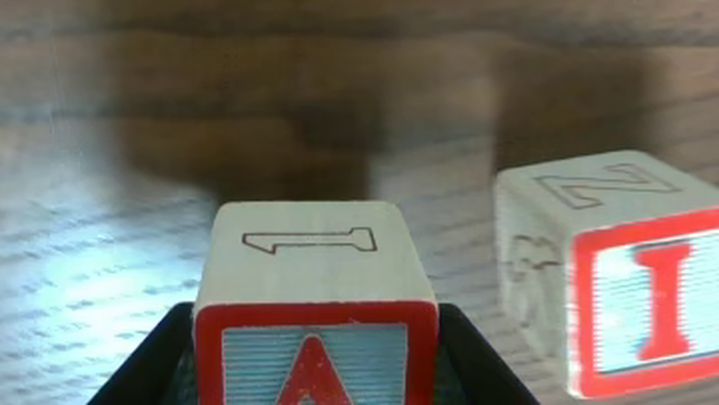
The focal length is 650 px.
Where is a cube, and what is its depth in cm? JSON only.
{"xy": [622, 238], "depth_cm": 9.6}
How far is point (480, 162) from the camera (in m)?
0.123
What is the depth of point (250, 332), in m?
0.075
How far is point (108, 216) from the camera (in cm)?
11.8
